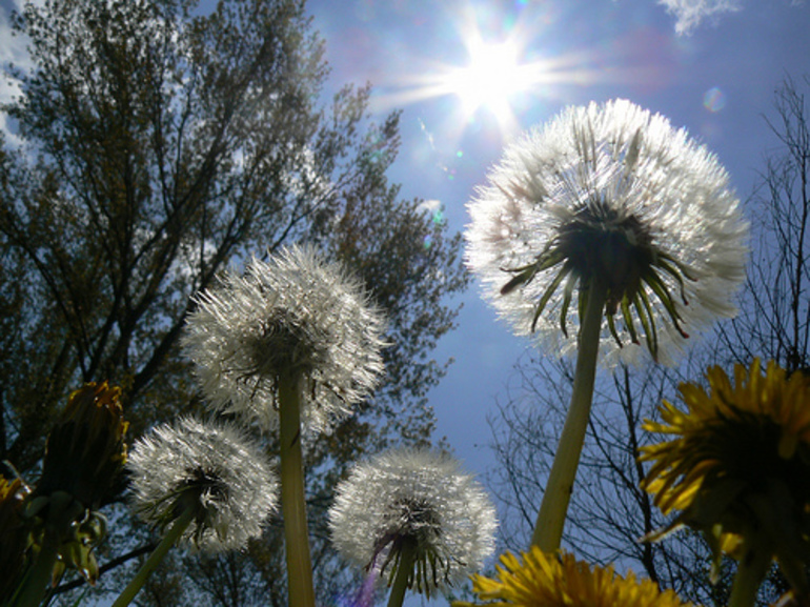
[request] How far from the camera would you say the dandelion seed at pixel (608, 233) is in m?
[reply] 0.145
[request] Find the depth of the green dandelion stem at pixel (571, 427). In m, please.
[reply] 0.126
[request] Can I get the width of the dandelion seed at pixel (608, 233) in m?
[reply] 0.045
